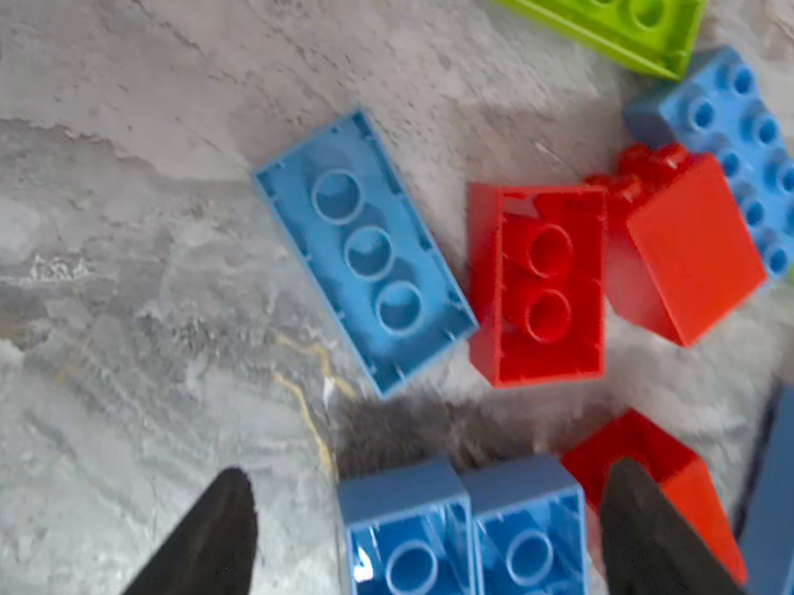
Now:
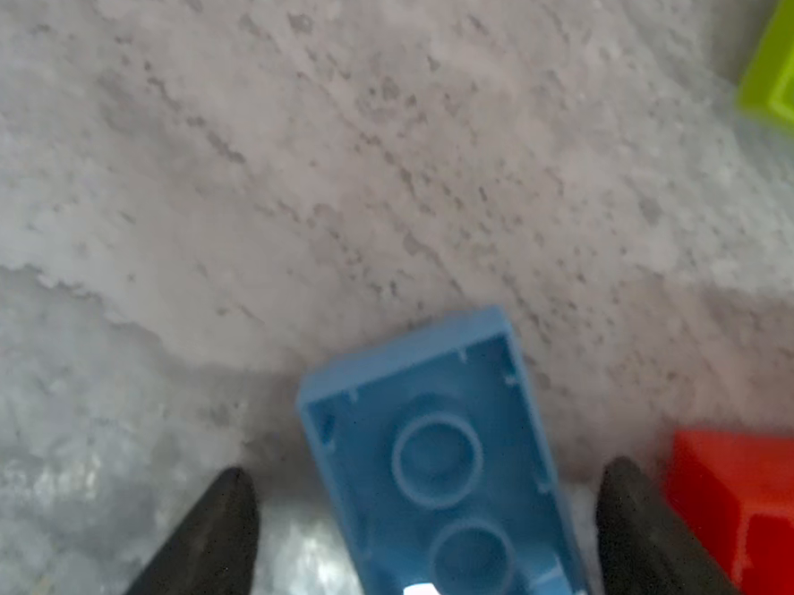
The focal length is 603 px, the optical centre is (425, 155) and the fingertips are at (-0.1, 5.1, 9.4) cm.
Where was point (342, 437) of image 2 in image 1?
[280, 191]
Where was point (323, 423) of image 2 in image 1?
[268, 185]
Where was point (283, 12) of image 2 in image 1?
out of view
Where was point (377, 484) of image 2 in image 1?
[307, 216]
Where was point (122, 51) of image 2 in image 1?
out of view
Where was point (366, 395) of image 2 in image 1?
[290, 162]
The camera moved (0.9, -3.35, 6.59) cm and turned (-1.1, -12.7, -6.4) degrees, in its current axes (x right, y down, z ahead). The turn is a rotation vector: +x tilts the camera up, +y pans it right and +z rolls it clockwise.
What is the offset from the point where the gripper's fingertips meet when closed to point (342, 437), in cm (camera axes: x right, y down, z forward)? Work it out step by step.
Match in image 1: (280, 191)
Lens distortion: small
Corrected for the turn = (280, 191) rotated by (1.1, 12.7, 6.4) degrees = (414, 170)
Parallax in y = 170 - 437 = -267 px
Pixels from centre = 170 - 155 = 15 px
Depth = (focal length * move down - pixels from centre * move ahead) / parallax = (603 * (-3.35) - 15 * 6.59) / (-267) = (-2020.05 - 98.85) / (-267) = -2118.9 / (-267) = 7.9 cm
Right of the camera: about -1.1 cm
Down from the camera: about 3.5 cm
Offset = (right, down, depth) - fingertips = (-1.1, 3.5, 7.9) - (-0.1, 5.1, 9.4) = (-1.0, -1.6, -1.5) cm
Is that point where the fingertips would close? no
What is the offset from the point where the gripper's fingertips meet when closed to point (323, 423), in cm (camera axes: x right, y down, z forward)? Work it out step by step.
Match in image 1: (268, 185)
Lens distortion: small
Corrected for the turn = (268, 185) rotated by (1.1, 12.7, 6.4) degrees = (403, 163)
Parallax in y = 163 - 423 = -260 px
Pixels from centre = 163 - 155 = 8 px
Depth = (focal length * move down - pixels from centre * move ahead) / parallax = (603 * (-3.35) - 8 * 6.59) / (-260) = (-2020.05 - 52.72) / (-260) = -2072.77 / (-260) = 8.0 cm
Right of the camera: about -1.3 cm
Down from the camera: about 3.3 cm
Offset = (right, down, depth) - fingertips = (-1.3, 3.3, 8.0) - (-0.1, 5.1, 9.4) = (-1.2, -1.8, -1.4) cm
Is that point where the fingertips would close? no
